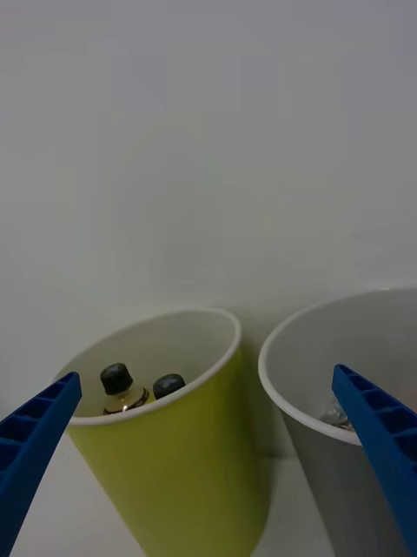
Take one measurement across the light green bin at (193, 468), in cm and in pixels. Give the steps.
Actual size ≈ 16.0 cm
Edge pixels: (81, 454), (251, 428)
Apparent size = √((251 − 81)² + (454 − 428)²) = 172 px
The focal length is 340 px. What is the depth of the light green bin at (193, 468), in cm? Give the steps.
Distance from the camera = focal length × actual size ÷ apparent size = 340 × 16.0 ÷ 172 = 31.6 cm
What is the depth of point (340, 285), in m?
0.336
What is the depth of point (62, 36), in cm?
34.1
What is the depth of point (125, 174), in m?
0.374
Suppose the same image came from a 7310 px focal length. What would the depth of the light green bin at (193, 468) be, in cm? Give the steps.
Distance from the camera = focal length × actual size ÷ apparent size = 7310 × 16.0 ÷ 172 = 680.0 cm
